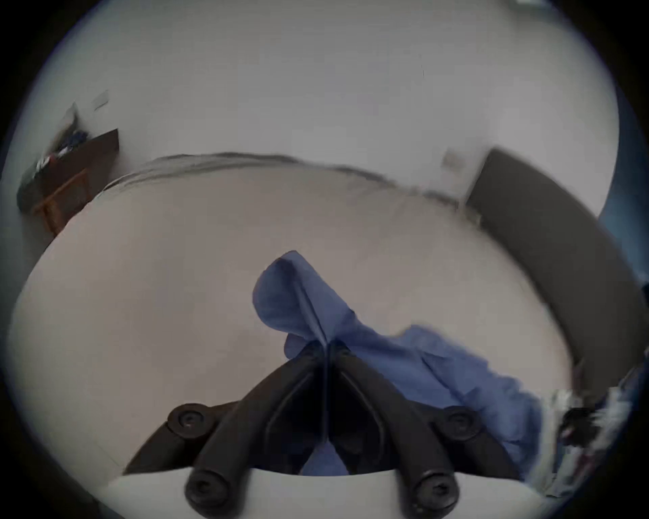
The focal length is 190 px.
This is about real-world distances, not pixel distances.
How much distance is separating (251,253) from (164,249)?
220 mm

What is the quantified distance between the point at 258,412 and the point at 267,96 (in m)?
0.90

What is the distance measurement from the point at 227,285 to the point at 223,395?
201mm

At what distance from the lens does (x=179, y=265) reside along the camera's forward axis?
1.084ft

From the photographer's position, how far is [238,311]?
297 mm

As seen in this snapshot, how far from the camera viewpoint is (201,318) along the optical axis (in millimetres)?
262

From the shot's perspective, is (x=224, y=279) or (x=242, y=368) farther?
(x=224, y=279)

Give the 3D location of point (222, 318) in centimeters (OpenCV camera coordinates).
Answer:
(-16.6, 9.5, 27.6)

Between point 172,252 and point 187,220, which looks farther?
point 187,220

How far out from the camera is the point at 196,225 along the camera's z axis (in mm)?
453

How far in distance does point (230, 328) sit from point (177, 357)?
3.84 inches

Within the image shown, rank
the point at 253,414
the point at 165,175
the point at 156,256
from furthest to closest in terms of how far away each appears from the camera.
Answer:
the point at 165,175, the point at 156,256, the point at 253,414

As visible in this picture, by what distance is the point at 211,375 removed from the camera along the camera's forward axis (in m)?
0.20

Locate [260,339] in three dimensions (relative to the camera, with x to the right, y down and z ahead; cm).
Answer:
(-9.8, 12.2, 26.8)

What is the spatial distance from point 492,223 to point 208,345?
1368 millimetres

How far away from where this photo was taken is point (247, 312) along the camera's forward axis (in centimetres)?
30.0

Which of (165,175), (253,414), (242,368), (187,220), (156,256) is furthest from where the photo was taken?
(165,175)

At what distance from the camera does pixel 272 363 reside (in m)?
0.24

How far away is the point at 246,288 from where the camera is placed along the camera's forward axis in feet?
1.11

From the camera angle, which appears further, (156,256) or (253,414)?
(156,256)

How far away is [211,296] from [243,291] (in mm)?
61

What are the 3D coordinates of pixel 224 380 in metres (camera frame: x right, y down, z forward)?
(-0.133, 0.161, 0.202)

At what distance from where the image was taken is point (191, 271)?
1.083 ft
